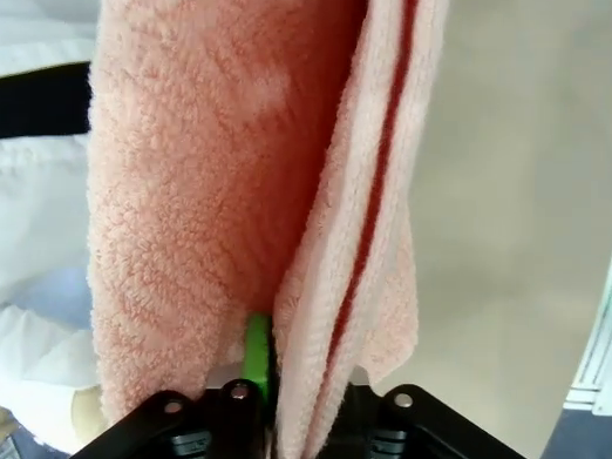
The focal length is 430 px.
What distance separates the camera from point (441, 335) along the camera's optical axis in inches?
21.36

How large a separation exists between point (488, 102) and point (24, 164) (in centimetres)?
50.6

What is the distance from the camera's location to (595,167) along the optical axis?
43.2 cm

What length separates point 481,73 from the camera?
449 millimetres

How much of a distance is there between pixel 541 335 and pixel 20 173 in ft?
2.109

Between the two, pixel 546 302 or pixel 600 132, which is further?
pixel 546 302

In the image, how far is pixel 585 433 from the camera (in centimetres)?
151.7

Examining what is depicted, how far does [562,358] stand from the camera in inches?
19.66

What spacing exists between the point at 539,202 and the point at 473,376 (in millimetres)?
256

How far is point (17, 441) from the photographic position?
275.5 centimetres

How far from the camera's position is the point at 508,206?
0.478 metres

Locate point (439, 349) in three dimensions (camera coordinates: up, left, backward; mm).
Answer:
(-164, -183, -549)

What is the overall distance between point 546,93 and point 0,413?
122.93 inches

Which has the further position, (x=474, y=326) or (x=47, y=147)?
(x=474, y=326)

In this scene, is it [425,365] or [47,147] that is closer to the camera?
[47,147]

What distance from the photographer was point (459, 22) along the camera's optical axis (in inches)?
17.34

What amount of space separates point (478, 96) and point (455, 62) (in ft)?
0.159

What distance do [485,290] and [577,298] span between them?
0.131 meters

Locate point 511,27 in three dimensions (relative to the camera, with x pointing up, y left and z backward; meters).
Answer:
(0.236, -0.246, -0.423)

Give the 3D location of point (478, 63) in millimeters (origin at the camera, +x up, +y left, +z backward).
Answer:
(193, -205, -447)

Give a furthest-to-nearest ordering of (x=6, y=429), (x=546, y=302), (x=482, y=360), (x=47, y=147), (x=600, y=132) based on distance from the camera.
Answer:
(x=6, y=429)
(x=482, y=360)
(x=546, y=302)
(x=600, y=132)
(x=47, y=147)

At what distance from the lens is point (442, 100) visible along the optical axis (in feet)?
1.545

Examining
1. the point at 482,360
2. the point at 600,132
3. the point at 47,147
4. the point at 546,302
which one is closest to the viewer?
the point at 47,147
